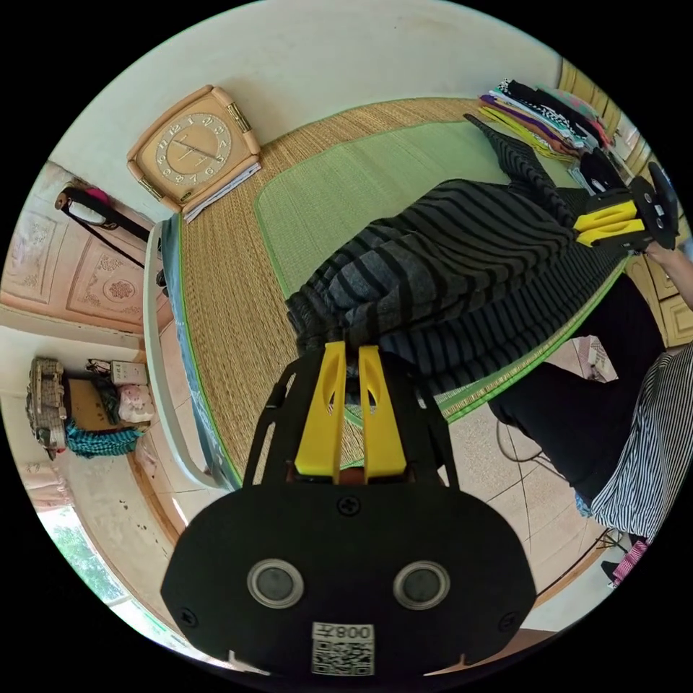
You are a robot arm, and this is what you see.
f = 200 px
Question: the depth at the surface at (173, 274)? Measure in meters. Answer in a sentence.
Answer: The surface at (173, 274) lies at roughly 0.48 meters from the camera.

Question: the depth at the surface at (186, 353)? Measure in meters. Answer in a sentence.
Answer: The surface at (186, 353) lies at roughly 0.44 meters from the camera.

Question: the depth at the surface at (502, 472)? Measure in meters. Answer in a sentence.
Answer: The surface at (502, 472) lies at roughly 0.79 meters from the camera.

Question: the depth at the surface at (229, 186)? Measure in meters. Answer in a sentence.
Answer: The surface at (229, 186) lies at roughly 0.46 meters from the camera.

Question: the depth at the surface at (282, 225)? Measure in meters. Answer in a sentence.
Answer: The surface at (282, 225) lies at roughly 0.42 meters from the camera.

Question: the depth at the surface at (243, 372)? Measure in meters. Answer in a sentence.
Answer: The surface at (243, 372) lies at roughly 0.40 meters from the camera.

